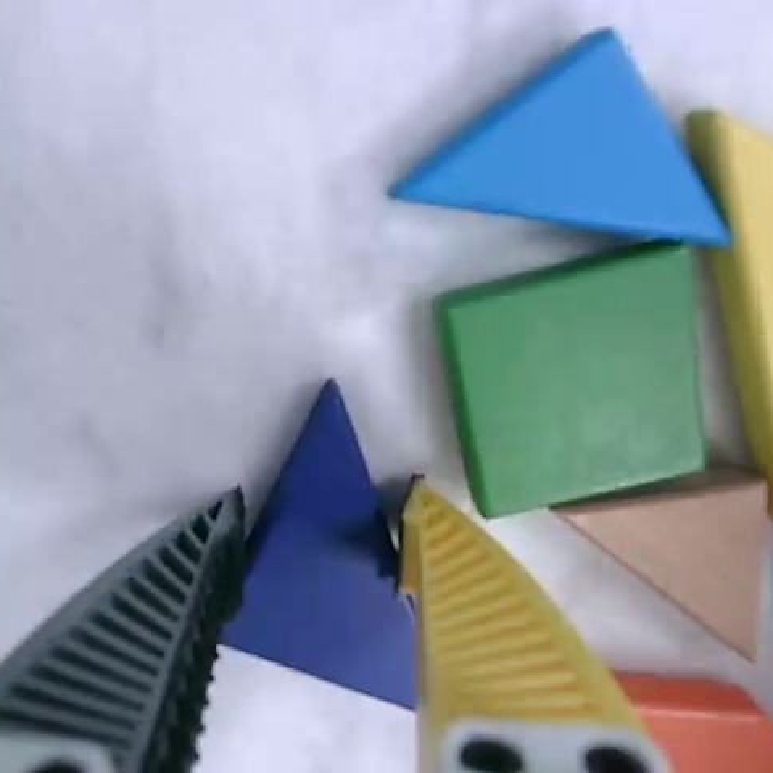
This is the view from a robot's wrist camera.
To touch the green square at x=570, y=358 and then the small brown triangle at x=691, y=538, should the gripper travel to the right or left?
Right.

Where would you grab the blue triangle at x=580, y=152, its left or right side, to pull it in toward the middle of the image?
Left.

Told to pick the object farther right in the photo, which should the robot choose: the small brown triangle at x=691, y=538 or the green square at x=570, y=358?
The small brown triangle.

